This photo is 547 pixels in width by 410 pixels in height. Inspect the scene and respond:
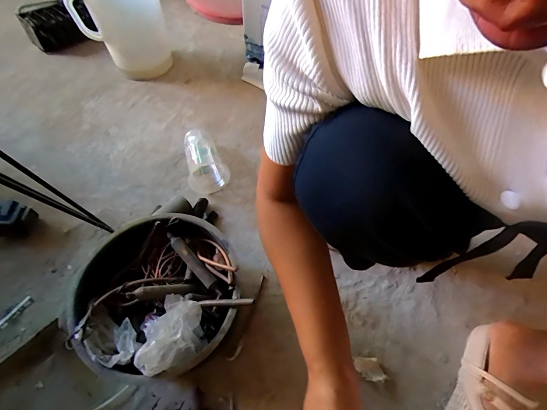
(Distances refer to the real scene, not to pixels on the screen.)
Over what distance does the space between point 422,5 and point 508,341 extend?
494 mm

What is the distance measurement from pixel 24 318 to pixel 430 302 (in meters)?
0.715

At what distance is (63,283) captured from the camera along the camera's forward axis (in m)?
0.564

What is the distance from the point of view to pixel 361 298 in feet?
1.865

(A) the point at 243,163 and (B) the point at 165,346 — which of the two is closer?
(B) the point at 165,346

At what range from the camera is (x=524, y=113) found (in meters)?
0.182

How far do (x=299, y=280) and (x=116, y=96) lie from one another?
78.0 centimetres

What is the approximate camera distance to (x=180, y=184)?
0.687 m

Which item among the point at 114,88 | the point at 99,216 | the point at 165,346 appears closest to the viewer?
the point at 165,346

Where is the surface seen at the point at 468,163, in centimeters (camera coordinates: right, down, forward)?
(13.0, -2.8, 20.3)

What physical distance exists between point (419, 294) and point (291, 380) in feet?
0.926

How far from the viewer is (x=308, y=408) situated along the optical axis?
321 millimetres

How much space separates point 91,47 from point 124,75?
0.104 metres

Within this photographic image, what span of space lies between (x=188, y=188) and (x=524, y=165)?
60.4 cm

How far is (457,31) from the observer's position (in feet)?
0.529

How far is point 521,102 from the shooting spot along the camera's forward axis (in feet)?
0.588

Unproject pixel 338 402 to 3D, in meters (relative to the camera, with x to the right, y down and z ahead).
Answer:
(0.066, 0.202, 0.312)

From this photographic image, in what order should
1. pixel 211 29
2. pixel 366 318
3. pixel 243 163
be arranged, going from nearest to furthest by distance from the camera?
pixel 366 318, pixel 243 163, pixel 211 29

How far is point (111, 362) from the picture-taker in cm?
38.1

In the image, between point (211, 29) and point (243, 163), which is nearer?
point (243, 163)

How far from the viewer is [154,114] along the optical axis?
78.9 cm

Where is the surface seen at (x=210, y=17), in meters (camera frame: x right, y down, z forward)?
(-0.218, -0.648, 1.051)

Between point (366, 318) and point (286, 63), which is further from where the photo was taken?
point (366, 318)
